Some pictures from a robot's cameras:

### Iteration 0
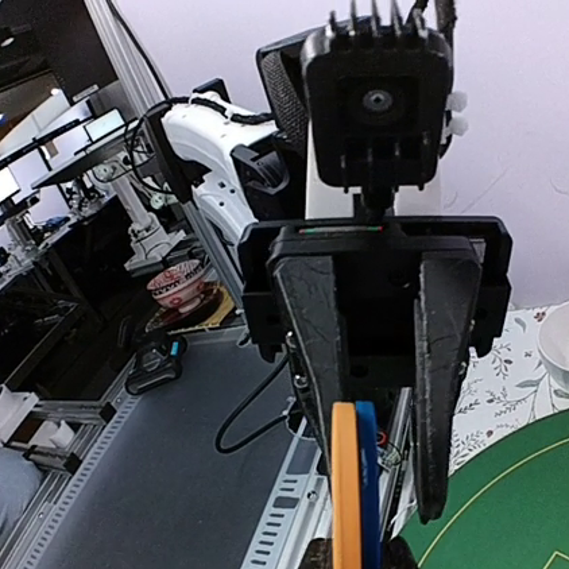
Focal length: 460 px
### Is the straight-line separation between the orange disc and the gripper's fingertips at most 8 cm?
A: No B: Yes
B


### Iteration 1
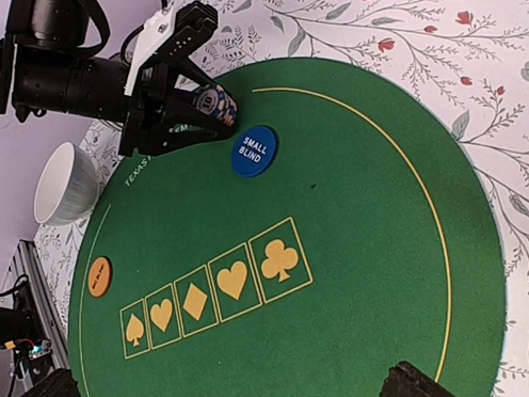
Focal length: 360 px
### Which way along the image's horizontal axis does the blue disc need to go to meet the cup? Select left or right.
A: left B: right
A

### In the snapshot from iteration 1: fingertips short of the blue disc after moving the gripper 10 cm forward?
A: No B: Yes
B

